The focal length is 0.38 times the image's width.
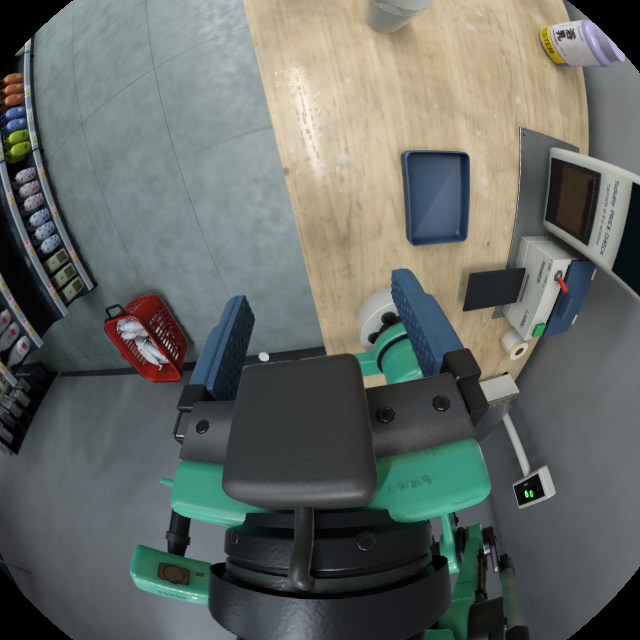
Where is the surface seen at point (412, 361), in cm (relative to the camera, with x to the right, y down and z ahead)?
(12.4, 5.6, 30.7)

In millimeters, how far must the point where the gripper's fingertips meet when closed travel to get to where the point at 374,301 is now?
285

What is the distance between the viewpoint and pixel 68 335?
1.658 m

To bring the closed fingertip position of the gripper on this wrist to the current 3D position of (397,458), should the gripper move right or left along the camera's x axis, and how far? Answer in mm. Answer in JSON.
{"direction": "right", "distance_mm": 17}

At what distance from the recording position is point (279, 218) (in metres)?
1.157

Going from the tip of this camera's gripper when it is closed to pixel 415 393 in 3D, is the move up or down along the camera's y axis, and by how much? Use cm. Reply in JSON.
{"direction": "down", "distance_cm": 3.2}

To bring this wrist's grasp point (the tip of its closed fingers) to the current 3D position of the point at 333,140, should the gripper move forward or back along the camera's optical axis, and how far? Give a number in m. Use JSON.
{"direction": "forward", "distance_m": 0.129}

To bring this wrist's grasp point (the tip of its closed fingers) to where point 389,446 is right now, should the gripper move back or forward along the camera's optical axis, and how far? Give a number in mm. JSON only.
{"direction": "back", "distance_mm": 80}

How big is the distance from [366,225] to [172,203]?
1226 millimetres

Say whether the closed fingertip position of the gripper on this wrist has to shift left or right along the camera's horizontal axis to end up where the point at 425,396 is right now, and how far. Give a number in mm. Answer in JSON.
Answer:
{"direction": "right", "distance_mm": 27}

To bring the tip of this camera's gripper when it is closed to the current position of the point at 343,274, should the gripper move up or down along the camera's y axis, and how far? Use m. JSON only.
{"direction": "up", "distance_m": 0.060}

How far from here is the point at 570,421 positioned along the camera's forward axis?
367 mm

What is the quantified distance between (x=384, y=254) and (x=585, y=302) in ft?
1.755

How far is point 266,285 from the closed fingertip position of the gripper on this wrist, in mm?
1336

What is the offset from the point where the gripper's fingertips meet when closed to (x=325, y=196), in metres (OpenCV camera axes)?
(0.008, -0.157, 0.180)

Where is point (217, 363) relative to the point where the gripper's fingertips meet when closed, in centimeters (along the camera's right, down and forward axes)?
(-4.0, 3.0, -3.8)

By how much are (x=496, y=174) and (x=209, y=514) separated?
0.468 m

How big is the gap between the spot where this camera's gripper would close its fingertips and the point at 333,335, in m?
0.349

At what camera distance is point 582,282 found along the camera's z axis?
26.2cm

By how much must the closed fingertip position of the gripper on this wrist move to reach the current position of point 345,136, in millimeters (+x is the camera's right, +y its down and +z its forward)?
(33, -224, 125)
